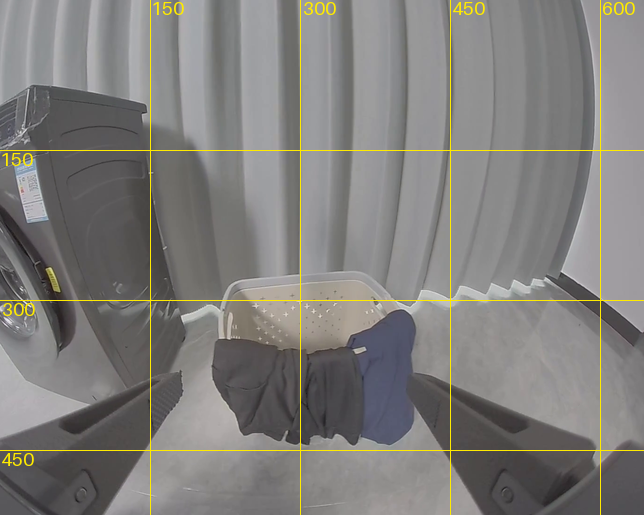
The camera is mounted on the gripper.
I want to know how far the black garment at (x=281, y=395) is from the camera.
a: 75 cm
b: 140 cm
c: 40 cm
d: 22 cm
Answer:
c: 40 cm
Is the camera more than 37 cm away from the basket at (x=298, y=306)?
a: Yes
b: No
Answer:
a: Yes
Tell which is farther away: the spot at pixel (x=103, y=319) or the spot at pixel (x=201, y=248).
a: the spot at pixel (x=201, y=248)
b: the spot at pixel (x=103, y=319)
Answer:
a: the spot at pixel (x=201, y=248)
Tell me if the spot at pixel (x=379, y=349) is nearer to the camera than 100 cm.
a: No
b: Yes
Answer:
b: Yes
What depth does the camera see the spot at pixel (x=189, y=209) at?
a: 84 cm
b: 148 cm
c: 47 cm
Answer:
a: 84 cm
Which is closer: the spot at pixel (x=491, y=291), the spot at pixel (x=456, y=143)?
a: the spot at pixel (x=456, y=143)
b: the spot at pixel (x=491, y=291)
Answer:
a: the spot at pixel (x=456, y=143)
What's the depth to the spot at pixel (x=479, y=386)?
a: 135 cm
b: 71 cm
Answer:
b: 71 cm
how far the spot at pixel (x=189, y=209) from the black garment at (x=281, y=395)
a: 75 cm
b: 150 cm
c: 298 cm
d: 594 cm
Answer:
a: 75 cm
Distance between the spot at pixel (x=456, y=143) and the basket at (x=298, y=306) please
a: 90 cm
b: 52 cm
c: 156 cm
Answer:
a: 90 cm
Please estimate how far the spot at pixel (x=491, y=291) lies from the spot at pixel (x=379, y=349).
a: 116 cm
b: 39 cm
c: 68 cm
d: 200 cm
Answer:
a: 116 cm
